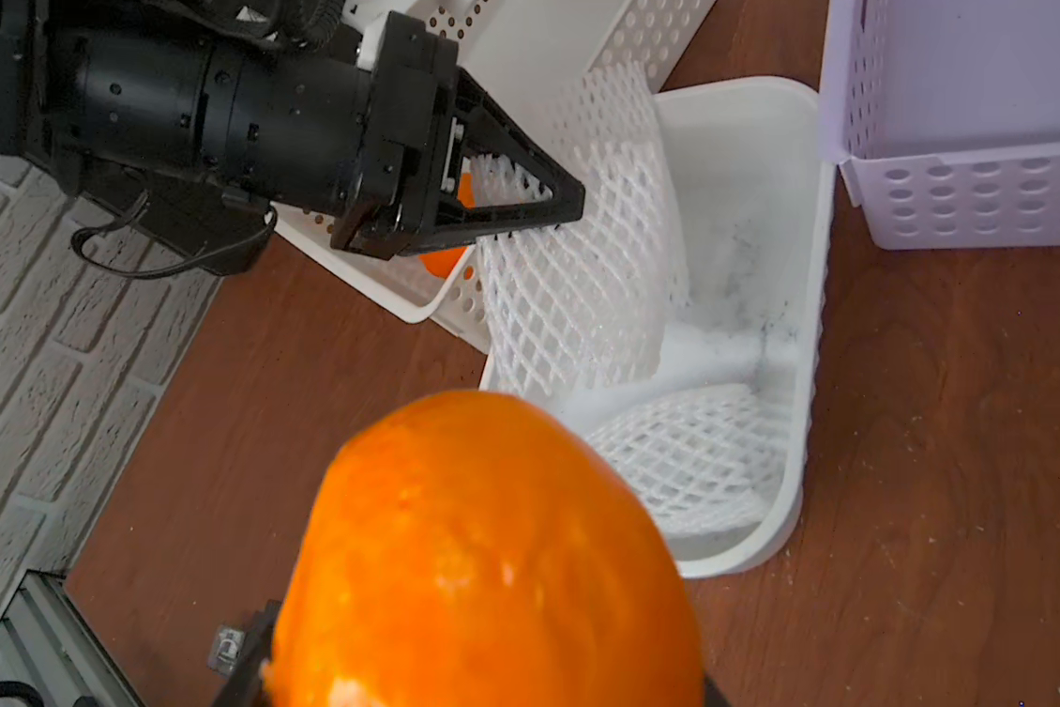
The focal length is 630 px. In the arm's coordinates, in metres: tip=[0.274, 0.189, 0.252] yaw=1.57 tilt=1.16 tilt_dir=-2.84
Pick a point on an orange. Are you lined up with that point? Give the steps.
Orange: pixel (490, 670)
Going straight down, the gripper lands at: (472, 651)
Gap right in the picture ≈ 0.023 m
Gap up in the picture ≈ -0.006 m
Picture right, in the arm's axes = (cos(yaw), sin(yaw)) = (cos(1.57), sin(1.57)) = (0.001, 1.000)
Picture up, in the arm's axes = (-sin(yaw), cos(yaw)) = (-1.000, 0.001)
Move = gap right × picture right + gap up × picture up = 0.023 × (0.001, 1.000) + (-0.006) × (-1.000, 0.001) = (0.006, 0.023) m
New position = tip + move = (0.274, 0.189) + (0.006, 0.023) = (0.280, 0.212) m
Length of the move = √(0.006² + 0.023²) = 0.024 m
Lined up (within 0.02 m)? 0.024 ≥ 0.02, so no
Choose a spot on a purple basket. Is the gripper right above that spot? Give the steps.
Purple basket: pixel (1027, 119)
Going straight down, the gripper lands at: (472, 651)
Gap right in the picture ≈ 0.167 m
Gap up in the picture ≈ 0.229 m
Picture right, in the arm's axes = (cos(yaw), sin(yaw)) = (cos(1.57), sin(1.57)) = (0.001, 1.000)
Picture up, in the arm's axes = (-sin(yaw), cos(yaw)) = (-1.000, 0.001)
Move = gap right × picture right + gap up × picture up = 0.167 × (0.001, 1.000) + 0.229 × (-1.000, 0.001) = (-0.229, 0.167) m
New position = tip + move = (0.274, 0.189) + (-0.229, 0.167) = (0.045, 0.356) m
Length of the move = √((-0.229)² + 0.167²) = 0.283 m
Lined up (within 0.02 m)? 0.283 ≥ 0.02, so no
